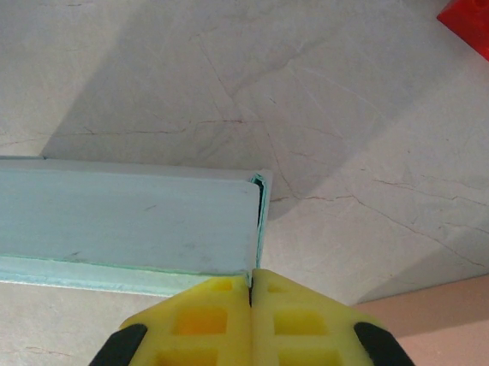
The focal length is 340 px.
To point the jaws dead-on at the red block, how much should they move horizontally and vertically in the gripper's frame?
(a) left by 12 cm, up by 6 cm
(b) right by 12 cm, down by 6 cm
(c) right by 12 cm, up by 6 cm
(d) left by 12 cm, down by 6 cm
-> c
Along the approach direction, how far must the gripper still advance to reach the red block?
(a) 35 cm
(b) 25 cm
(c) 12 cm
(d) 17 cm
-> c
